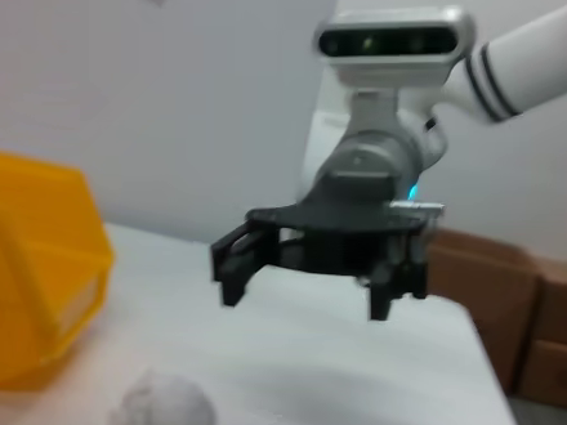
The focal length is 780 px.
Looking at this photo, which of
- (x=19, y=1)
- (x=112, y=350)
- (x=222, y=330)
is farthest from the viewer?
(x=19, y=1)

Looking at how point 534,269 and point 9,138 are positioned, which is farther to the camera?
point 534,269

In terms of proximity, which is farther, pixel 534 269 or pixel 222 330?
pixel 534 269

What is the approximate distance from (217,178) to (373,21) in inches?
19.20

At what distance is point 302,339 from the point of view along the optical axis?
0.663m

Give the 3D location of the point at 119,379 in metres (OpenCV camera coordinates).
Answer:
(-0.110, 0.112, 0.519)

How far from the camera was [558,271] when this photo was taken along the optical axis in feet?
9.654

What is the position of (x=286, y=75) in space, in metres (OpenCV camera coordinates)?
(0.003, -0.154, 0.887)

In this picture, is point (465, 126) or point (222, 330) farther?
point (465, 126)

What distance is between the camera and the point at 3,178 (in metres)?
0.553

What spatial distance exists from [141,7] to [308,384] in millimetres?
496

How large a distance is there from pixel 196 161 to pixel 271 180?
90 millimetres

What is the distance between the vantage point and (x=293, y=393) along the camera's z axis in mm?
554

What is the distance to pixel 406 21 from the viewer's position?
442 mm

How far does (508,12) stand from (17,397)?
2.653m

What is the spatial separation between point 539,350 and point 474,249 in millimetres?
410

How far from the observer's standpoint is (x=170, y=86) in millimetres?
892

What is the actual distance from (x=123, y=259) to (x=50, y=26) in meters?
0.298

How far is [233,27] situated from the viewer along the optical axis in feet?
2.872

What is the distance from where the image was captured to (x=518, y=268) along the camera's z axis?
2769 mm

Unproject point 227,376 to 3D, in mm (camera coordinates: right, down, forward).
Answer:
(-40, 118, 558)

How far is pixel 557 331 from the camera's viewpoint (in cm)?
283.2

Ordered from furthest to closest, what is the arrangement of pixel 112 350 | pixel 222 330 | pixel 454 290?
pixel 454 290, pixel 222 330, pixel 112 350
